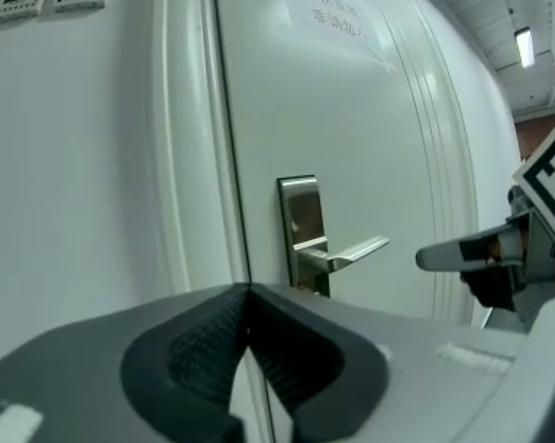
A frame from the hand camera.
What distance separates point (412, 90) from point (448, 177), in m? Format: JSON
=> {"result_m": 0.31}
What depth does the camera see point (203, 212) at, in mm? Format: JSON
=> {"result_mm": 253}
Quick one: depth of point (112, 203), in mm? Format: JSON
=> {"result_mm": 210}
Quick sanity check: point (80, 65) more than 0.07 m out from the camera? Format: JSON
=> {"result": true}
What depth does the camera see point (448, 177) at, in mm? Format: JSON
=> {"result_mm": 627}
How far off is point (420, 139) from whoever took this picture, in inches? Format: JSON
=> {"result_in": 21}
